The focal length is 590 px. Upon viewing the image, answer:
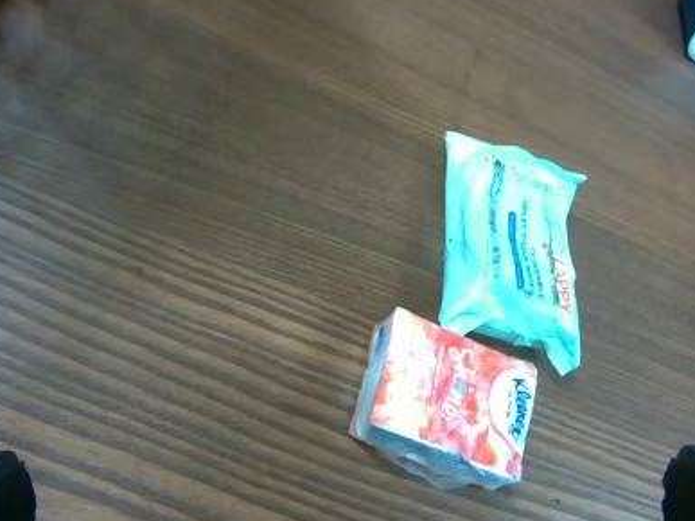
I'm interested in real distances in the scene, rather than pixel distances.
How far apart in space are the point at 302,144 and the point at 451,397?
0.491 feet

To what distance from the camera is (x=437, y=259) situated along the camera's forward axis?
0.997 feet

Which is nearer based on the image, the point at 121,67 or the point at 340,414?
the point at 340,414

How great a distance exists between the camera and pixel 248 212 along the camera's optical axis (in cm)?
27.5

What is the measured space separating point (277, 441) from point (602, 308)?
0.677 ft

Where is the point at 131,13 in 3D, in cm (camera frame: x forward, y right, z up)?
(30.2, -10.9, 12.6)

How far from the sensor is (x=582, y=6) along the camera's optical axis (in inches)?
18.53

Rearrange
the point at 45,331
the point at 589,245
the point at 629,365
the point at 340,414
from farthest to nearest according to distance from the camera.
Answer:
1. the point at 589,245
2. the point at 629,365
3. the point at 340,414
4. the point at 45,331

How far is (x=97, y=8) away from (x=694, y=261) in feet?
1.27

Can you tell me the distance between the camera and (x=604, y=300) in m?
0.34

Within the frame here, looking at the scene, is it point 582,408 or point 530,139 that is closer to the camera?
point 582,408

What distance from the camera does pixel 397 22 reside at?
37.6 centimetres

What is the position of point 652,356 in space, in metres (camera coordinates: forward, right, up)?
(0.330, 0.177, -0.056)

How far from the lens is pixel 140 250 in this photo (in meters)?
0.25

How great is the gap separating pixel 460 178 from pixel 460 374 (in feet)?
0.37

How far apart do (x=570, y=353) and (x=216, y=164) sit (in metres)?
0.19

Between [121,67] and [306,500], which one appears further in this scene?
[121,67]

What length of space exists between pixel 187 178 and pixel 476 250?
0.14m

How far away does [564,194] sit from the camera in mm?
323

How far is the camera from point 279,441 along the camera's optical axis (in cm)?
23.5

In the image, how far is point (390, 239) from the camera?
0.30m

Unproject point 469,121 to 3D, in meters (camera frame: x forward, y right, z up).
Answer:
(0.360, 0.076, 0.086)

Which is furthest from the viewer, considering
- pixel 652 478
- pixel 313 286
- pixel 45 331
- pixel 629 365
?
pixel 629 365
